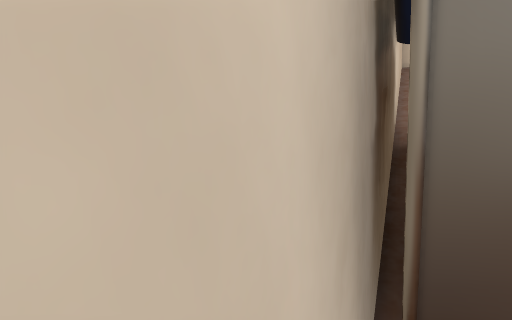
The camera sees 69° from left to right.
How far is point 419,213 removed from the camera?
0.616 meters

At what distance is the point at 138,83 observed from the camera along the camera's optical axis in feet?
0.274

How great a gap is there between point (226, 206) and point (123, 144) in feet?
0.176

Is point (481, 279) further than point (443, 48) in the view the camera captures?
Yes

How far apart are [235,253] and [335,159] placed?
200 millimetres

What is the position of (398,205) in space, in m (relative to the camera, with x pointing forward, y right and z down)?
(1.172, 0.449, 0.143)

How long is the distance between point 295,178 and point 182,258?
111 millimetres

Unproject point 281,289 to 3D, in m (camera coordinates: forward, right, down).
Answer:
(0.186, 0.013, 0.065)

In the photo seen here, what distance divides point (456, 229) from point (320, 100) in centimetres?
48.1

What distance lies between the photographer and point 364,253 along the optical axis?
1.869ft

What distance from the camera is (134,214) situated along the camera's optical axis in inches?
3.28

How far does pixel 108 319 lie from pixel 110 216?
2.1 cm

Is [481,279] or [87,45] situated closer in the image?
[87,45]

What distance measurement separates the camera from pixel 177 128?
98mm

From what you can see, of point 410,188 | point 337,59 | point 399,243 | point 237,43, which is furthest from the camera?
point 399,243

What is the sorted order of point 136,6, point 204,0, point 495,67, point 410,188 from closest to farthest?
point 136,6, point 204,0, point 495,67, point 410,188

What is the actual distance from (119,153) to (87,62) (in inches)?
0.76

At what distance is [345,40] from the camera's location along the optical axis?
348mm

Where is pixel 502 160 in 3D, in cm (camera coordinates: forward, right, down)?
(54.1, 35.9, 0.1)

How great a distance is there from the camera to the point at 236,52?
130mm

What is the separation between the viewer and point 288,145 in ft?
0.624

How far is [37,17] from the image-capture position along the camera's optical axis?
60 mm
